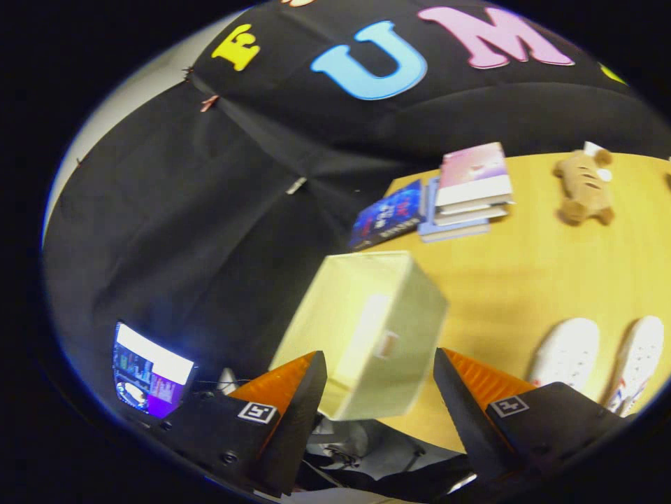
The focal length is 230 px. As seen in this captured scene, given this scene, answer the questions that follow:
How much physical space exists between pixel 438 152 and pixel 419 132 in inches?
4.23

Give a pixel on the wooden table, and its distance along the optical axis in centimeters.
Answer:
(555, 273), 24.0 centimeters

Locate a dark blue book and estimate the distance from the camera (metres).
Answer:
[387, 213], 0.603 metres

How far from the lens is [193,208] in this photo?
83.5 cm

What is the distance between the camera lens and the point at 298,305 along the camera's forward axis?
3.241 feet

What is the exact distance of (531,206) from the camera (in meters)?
0.35

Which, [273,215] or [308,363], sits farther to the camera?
[273,215]

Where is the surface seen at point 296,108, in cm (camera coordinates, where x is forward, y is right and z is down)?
(75.2, -19.2, -66.0)

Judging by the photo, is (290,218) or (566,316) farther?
(290,218)

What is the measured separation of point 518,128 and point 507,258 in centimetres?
47.5

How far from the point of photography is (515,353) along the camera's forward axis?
0.22m

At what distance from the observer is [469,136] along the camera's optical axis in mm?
538

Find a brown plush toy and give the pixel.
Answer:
[586, 185]

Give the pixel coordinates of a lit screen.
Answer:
(149,371)

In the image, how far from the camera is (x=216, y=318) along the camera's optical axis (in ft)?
2.74

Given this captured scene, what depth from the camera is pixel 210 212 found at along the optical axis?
0.87 m

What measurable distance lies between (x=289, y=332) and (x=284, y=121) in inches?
37.34

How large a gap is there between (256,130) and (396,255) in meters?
1.04

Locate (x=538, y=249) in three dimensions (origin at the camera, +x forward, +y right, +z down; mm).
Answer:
(289, 354, -10)

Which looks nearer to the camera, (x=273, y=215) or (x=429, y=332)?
(x=429, y=332)

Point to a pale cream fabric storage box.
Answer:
[373,329]

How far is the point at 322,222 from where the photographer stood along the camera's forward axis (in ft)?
3.52
